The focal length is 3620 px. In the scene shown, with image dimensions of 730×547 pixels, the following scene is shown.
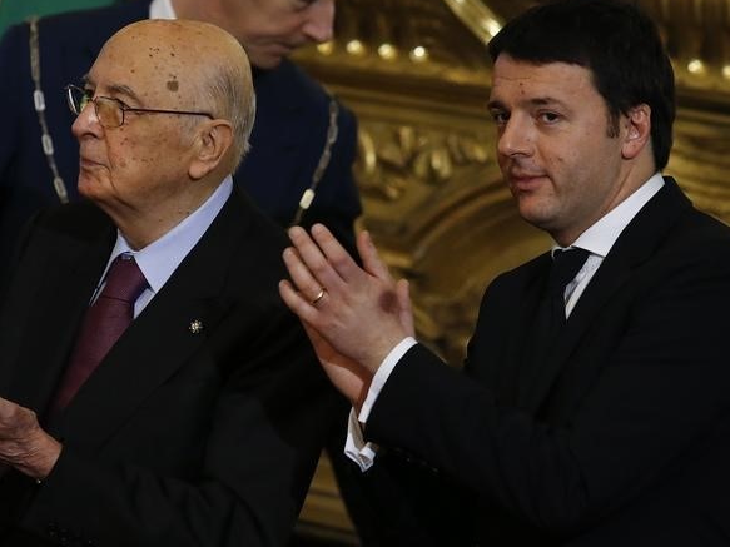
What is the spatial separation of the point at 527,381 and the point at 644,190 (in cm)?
32

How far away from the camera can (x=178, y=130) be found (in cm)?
488

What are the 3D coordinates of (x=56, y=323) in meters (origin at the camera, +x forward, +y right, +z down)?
(5.04, -0.43, 0.07)

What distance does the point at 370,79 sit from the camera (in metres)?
7.85

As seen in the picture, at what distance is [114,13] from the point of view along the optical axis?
6775mm

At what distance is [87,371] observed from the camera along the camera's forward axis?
16.3 feet

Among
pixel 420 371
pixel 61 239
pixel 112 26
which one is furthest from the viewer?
pixel 112 26

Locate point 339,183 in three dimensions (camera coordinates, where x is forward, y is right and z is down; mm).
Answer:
(6962, -48, -173)

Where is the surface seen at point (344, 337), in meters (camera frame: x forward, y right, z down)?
(4.39, -0.02, 0.08)

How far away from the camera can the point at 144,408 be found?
481 centimetres

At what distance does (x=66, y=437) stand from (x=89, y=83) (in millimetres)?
503

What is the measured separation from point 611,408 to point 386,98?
145 inches

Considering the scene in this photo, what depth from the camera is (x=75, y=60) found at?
6.58 m

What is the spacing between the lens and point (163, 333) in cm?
489

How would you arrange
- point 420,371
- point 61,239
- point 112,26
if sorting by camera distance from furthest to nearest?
point 112,26 → point 61,239 → point 420,371

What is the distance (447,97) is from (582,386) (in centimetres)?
342

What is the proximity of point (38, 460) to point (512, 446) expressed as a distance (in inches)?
27.3

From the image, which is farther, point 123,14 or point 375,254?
point 123,14

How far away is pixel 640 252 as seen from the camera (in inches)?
180

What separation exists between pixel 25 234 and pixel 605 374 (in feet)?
4.39

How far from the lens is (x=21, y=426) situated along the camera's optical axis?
14.8 ft

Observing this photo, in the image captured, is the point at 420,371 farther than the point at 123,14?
No
